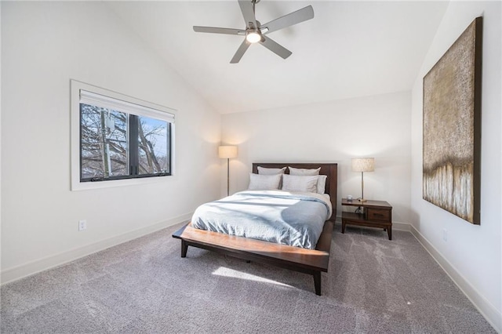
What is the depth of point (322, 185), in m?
3.570
